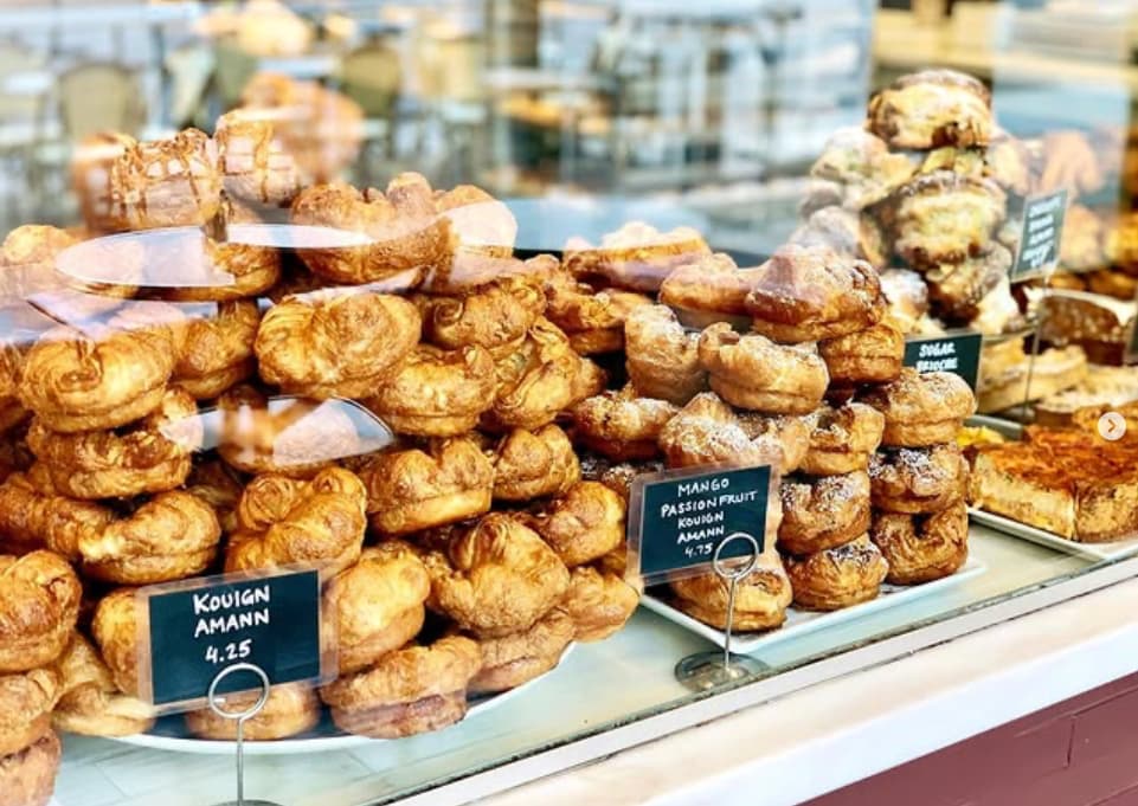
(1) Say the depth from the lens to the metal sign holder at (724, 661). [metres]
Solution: 1.42
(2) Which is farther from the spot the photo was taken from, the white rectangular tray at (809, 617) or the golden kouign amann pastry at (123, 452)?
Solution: white rectangular tray
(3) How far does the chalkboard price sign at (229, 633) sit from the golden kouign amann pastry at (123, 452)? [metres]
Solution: 0.12
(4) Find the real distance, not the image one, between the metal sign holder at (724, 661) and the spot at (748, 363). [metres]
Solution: 0.19
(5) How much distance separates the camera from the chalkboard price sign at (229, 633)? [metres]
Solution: 1.19
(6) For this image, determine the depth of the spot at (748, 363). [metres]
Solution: 1.42
